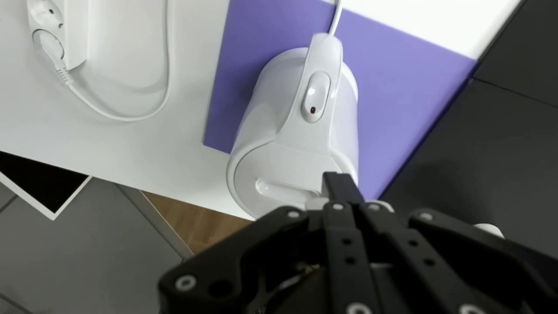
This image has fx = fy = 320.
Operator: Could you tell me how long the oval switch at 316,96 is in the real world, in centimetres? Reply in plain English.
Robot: The true length of the oval switch at 316,96, not its pixel size, is 4.0 cm.
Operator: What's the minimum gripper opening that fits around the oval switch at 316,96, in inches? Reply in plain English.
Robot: The oval switch at 316,96 measures 0.7 in across.
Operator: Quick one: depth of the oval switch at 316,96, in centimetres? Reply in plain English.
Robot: The distance from the camera to the oval switch at 316,96 is 24.3 cm.
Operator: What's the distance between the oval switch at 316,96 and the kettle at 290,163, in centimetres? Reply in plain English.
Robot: Between the oval switch at 316,96 and the kettle at 290,163, the distance is 6.3 cm.
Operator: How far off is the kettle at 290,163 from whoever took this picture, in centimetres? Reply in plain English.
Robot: The kettle at 290,163 appears at a camera distance of 27.3 cm.
